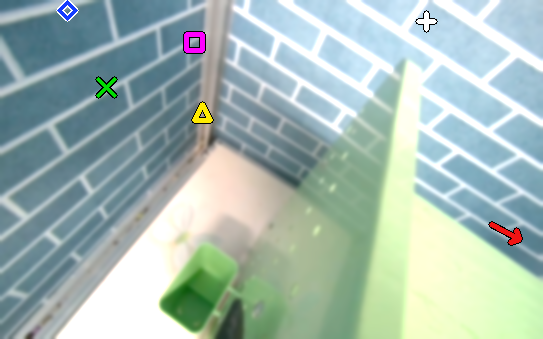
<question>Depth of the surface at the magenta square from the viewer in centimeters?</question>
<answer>36.7</answer>
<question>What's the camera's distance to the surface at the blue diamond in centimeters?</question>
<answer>18.7</answer>
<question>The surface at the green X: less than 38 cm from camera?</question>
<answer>Yes.</answer>
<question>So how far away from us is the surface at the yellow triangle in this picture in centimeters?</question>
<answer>49.2</answer>
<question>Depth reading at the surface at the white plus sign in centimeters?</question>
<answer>28.4</answer>
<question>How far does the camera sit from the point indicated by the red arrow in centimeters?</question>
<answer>41.1</answer>
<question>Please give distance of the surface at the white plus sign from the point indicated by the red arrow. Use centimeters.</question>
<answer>43.0</answer>
